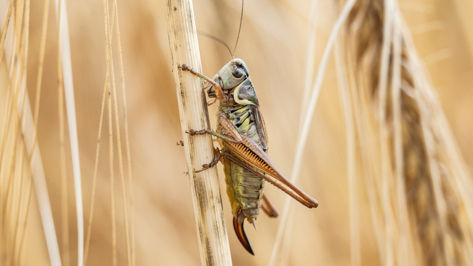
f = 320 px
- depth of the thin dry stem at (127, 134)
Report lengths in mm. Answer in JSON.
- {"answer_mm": 40}
